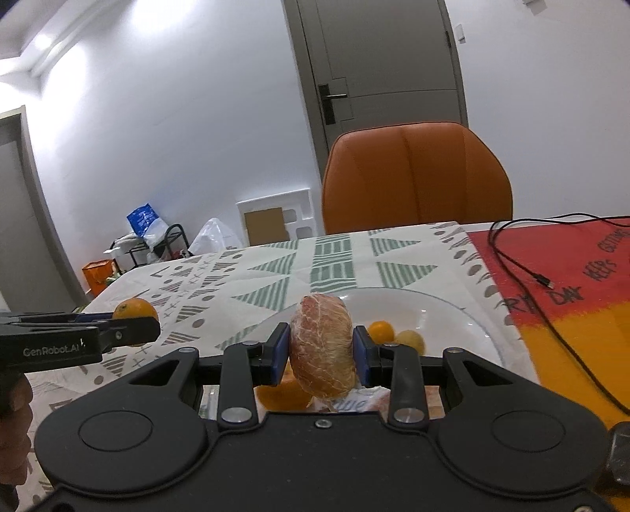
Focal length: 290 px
<question>Could you estimate how far the spot at (186, 62) is from the camera? Tell me briefly.</question>
<answer>Around 136 centimeters.</answer>
<question>The white plate located at (453, 315) or the peeled citrus fruit located at (323, 349): which one is farther away from the camera? Answer in a sentence.</question>
<answer>The white plate lies farther out.</answer>
<question>I want to know how far the spot at (220, 333) is from the camera. Answer in a sentence.</question>
<answer>It's roughly 31 centimeters from the lens.</answer>
<question>how far away is the spot at (109, 320) from the camera in this shot
Tell me briefly.</question>
<answer>Close to 15 centimeters.</answer>
<question>From this vantage point, how far off is the spot at (401, 366)? Answer in a sentence.</question>
<answer>The camera is 8 centimeters from the spot at (401, 366).</answer>
<question>how far away is the spot at (520, 184) from the camera in this shot
Answer in a sentence.</question>
<answer>It's about 100 centimeters away.</answer>
<question>At what distance from the camera does the spot at (133, 228) appear? Tell me briefly.</question>
<answer>166 centimeters or so.</answer>
